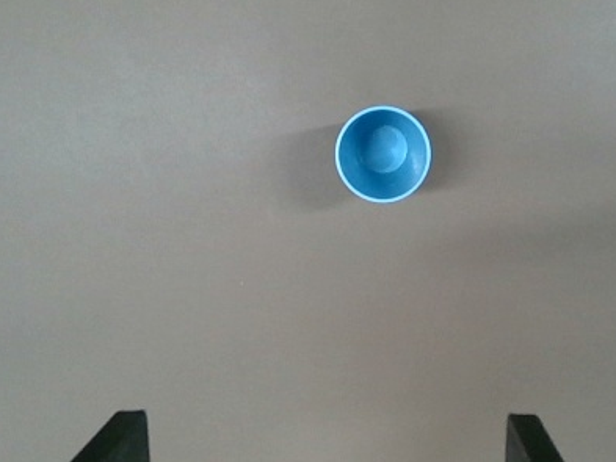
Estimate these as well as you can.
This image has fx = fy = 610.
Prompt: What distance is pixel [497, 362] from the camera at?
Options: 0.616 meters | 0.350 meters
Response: 0.616 meters

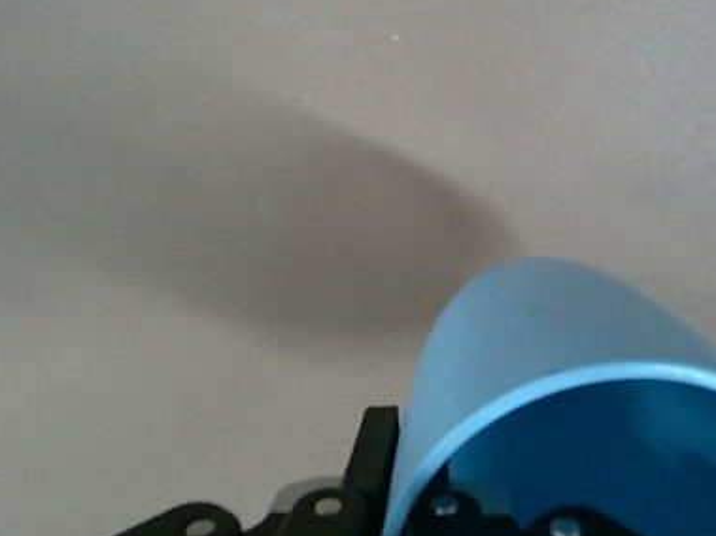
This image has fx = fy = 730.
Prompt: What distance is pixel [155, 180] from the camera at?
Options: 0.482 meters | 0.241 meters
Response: 0.241 meters

